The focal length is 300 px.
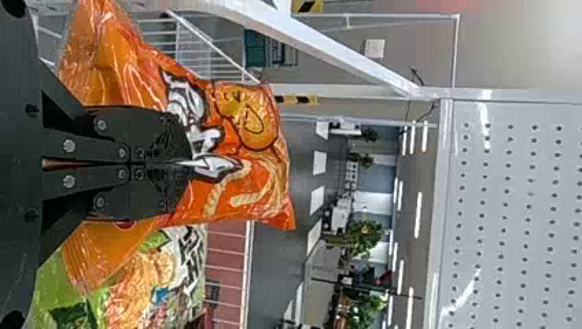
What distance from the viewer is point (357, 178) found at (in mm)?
8435

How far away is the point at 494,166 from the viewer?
0.365 meters

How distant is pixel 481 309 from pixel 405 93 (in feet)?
0.939

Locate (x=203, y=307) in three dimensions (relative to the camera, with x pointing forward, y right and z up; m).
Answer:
(0.432, -0.127, -0.211)

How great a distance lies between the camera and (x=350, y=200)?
27.497 ft

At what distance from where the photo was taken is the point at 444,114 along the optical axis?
0.379 meters

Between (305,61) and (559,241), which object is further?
(305,61)

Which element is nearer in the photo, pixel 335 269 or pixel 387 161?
pixel 335 269

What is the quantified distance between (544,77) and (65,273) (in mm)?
2278

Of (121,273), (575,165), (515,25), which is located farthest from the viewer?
(515,25)

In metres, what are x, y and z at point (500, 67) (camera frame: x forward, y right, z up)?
(1.762, 1.252, 0.573)

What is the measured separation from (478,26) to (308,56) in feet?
3.486

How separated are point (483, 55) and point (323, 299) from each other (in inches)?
245.59

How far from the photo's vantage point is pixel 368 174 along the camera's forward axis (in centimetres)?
838.7

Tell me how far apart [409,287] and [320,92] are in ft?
23.167

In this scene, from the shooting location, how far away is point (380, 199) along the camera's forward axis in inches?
324.66

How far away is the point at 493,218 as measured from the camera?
36.5 centimetres

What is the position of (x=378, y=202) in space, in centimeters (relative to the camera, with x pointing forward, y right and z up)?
(822.9, 240.8, -107.9)

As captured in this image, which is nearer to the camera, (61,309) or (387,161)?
(61,309)

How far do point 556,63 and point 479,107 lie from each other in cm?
190.1

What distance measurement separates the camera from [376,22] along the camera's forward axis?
1.828m

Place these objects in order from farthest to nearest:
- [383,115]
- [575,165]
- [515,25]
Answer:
[383,115] > [515,25] > [575,165]

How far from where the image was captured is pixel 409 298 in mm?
6191
